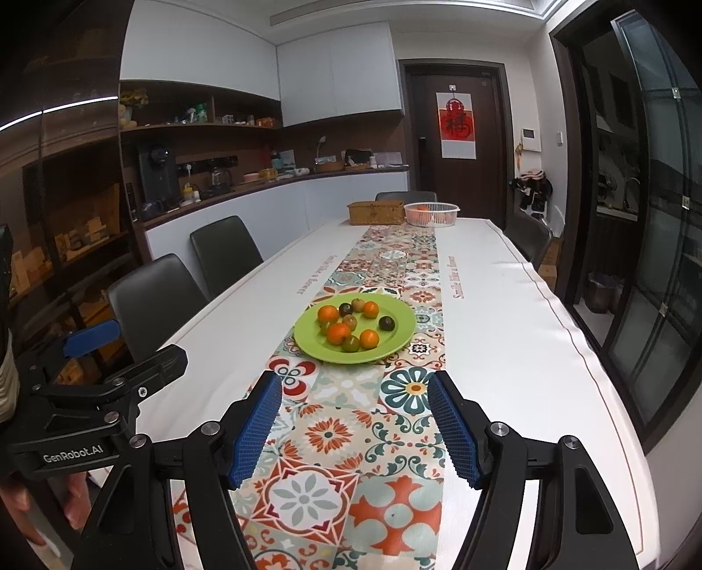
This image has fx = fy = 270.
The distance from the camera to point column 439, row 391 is 4 inches.
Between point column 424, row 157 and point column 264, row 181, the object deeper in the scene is point column 424, row 157.
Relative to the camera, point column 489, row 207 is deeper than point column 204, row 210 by 44 inches.
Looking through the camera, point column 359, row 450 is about 11 inches away.
